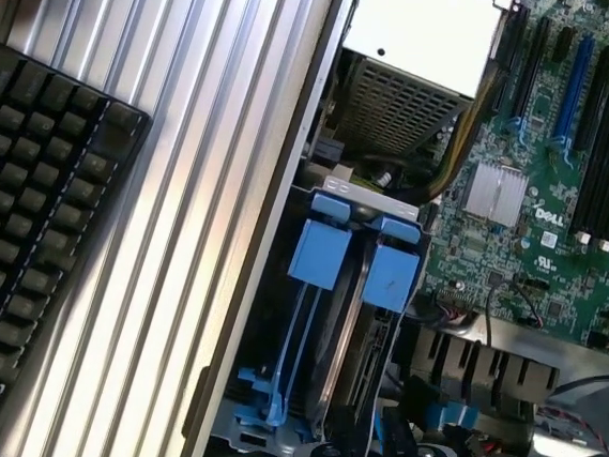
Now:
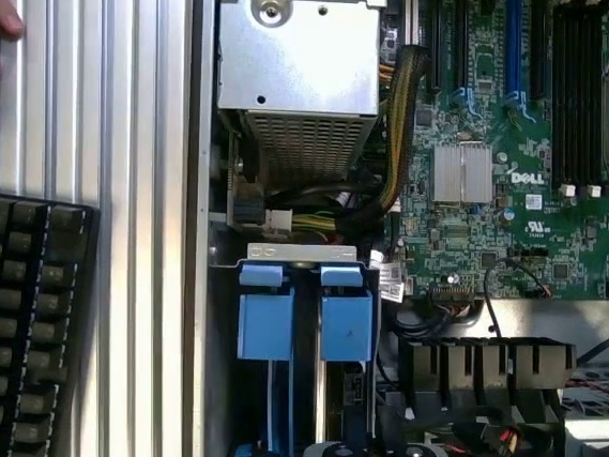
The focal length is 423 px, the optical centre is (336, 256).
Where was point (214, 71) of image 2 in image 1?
[349, 13]
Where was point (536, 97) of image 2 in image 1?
[578, 148]
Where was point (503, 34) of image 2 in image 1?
[565, 84]
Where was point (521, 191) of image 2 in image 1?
[541, 226]
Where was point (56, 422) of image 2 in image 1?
[49, 306]
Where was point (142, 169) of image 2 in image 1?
[204, 97]
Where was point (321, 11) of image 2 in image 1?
out of view
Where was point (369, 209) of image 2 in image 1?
[415, 192]
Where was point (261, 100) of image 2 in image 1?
[381, 52]
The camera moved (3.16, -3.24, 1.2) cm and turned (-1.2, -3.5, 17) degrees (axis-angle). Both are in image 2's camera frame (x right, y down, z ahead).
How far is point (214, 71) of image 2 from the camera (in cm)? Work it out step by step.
Same point in image 1: (349, 13)
Lens distortion: small
With the camera's turn undone = (349, 13) rotated by (1.2, 3.5, -17) degrees = (301, 5)
Shift in x = 301 - 214 = 87 px
Pixels from centre = 301 - 336 = -35 px
Depth = (focal length × move right - pixels from centre × move ahead) / shift = (423 × 3.16 - (-35) × 1.2) / 87 = (1336.68 - (-42)) / 87 = 1378.68 / 87 = 15.8 cm
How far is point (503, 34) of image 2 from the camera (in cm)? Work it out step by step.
Same point in image 1: (565, 84)
Lens distortion: small
With the camera's turn undone = (565, 84) rotated by (1.2, 3.5, -17) degrees = (537, 2)
Shift in x = 537 - 503 = 34 px
Pixels from centre = 537 - 336 = 201 px
Depth = (focal length × move right - pixels from centre × move ahead) / shift = (423 × 3.16 - 201 × 1.2) / 34 = (1336.68 - 241.2) / 34 = 1095.48 / 34 = 32.2 cm
